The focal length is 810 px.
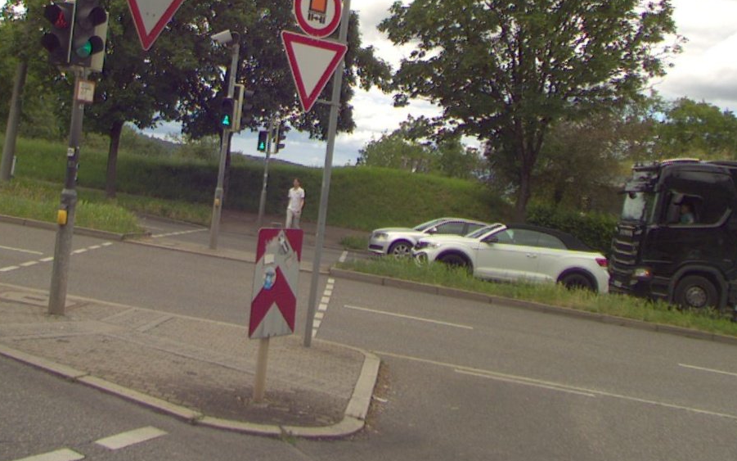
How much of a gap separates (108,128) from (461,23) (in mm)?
11029

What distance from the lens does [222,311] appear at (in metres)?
10.2

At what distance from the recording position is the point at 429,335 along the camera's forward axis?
37.6 feet

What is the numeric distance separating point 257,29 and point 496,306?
1530cm

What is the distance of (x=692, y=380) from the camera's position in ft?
38.7

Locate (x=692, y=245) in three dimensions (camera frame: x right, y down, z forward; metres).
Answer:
(7.73, 0.29, 21.27)

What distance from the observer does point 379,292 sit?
48.5 feet

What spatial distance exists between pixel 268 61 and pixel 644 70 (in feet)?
39.1

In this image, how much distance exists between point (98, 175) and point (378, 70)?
11835 mm

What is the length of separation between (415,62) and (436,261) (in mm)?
9939

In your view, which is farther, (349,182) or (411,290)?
(349,182)

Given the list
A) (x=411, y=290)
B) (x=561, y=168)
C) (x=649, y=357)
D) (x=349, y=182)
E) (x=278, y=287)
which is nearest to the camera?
(x=278, y=287)

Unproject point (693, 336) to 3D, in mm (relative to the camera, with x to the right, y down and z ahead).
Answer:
(5788, 1800, 16026)

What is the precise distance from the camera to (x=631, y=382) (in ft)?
35.5

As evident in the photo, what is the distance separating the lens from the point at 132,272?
39.5 feet

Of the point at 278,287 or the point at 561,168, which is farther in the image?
the point at 561,168

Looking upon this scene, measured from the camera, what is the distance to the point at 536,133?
25.2 metres

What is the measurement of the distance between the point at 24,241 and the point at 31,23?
47.0ft

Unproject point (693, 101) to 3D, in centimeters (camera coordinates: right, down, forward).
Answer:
(2674, -1052, 7225)

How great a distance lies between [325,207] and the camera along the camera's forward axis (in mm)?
31935

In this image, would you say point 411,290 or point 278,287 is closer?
point 278,287

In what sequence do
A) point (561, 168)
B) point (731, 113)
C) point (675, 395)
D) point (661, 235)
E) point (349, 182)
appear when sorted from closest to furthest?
point (675, 395), point (661, 235), point (561, 168), point (349, 182), point (731, 113)

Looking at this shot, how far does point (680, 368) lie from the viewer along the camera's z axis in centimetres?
1255
